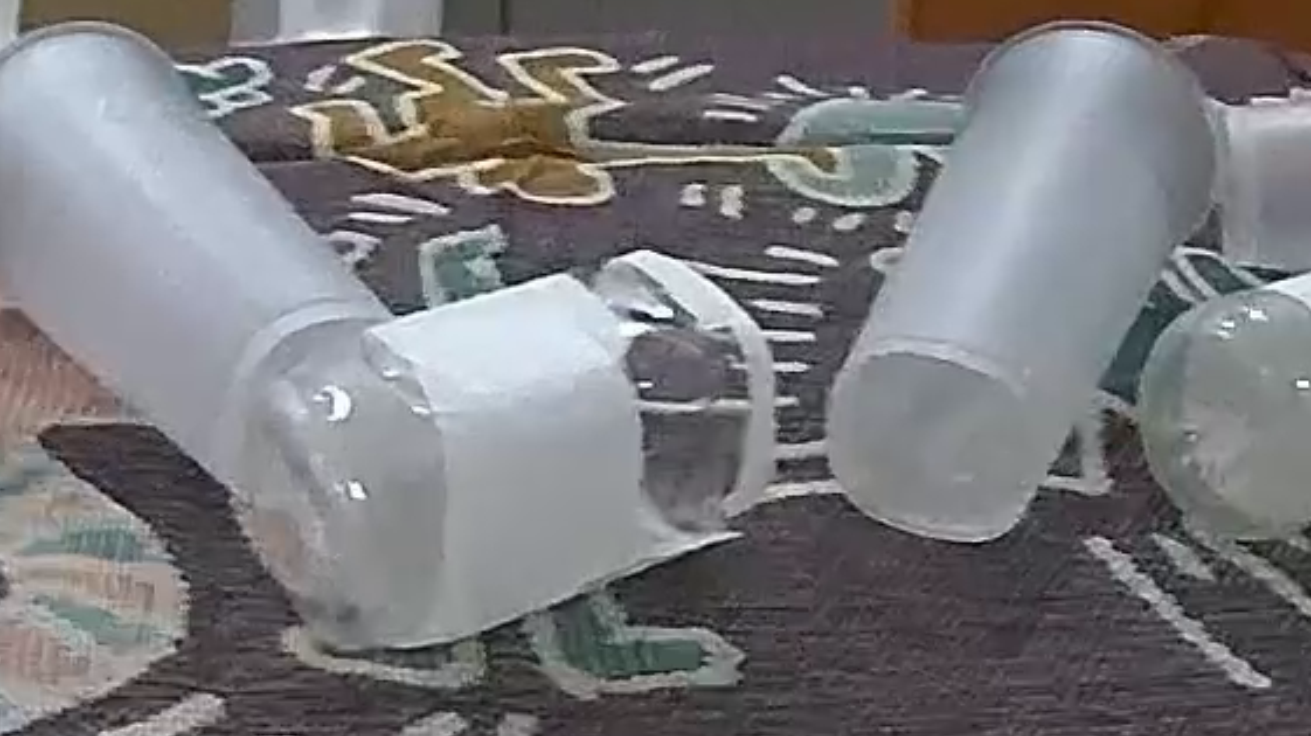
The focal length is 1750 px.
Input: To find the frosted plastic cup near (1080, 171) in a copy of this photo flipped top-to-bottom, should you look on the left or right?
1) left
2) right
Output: 2
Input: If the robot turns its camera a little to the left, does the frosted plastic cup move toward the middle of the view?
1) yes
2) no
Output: 2
